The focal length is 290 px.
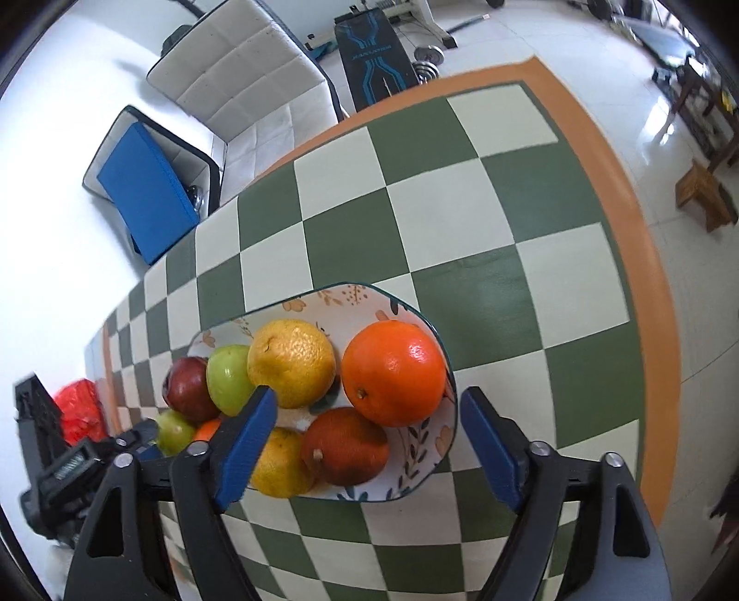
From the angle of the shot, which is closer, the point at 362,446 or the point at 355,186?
the point at 362,446

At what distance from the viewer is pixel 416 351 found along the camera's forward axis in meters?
0.137

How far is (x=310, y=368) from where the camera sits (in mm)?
164

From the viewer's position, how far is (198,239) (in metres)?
0.294

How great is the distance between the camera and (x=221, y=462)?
6.8 cm

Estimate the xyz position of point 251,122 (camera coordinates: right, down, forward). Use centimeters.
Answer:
(-36.4, -60.4, 69.8)

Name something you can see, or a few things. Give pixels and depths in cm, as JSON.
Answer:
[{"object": "flowered oval plate", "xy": [415, 455], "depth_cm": 17.2}, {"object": "green-checked bench", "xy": [462, 221], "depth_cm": 18.7}, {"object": "bright round orange", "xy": [393, 373], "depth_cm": 13.5}]

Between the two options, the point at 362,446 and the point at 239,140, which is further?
the point at 239,140

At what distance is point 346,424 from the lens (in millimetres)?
154

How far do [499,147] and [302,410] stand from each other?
261 mm

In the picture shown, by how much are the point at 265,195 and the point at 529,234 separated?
0.786 ft

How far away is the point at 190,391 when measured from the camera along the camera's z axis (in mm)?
199

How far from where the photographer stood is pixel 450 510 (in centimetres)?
17.4

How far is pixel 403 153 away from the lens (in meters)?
0.206

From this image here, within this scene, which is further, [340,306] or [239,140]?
[239,140]

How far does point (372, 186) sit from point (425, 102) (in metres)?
0.099

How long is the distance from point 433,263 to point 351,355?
9.0 centimetres

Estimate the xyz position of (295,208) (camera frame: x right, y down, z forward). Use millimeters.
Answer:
(-65, -96, 241)
